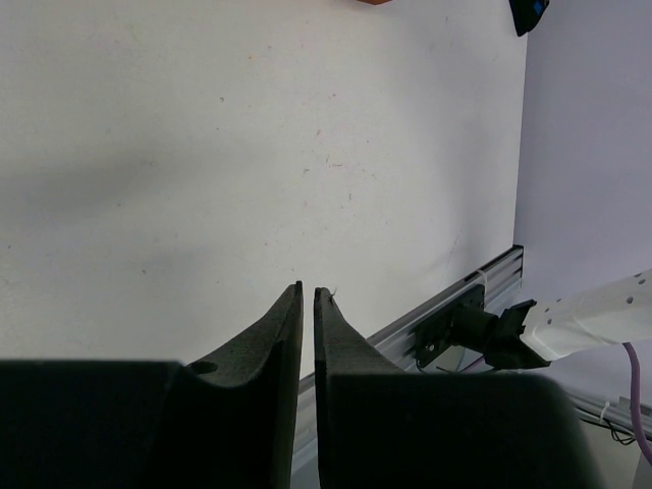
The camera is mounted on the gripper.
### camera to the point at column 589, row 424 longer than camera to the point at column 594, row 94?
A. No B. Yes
B

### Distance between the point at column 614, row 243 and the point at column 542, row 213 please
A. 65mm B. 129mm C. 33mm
B

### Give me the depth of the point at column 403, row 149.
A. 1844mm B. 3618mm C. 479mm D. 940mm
C

